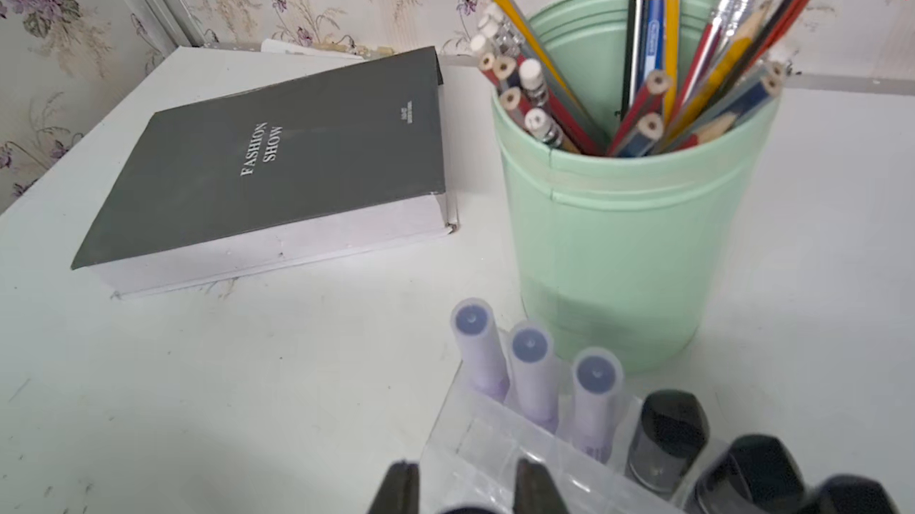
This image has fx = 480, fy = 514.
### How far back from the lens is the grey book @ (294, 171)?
34.9 centimeters

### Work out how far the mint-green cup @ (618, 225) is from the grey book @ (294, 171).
25.5 centimeters

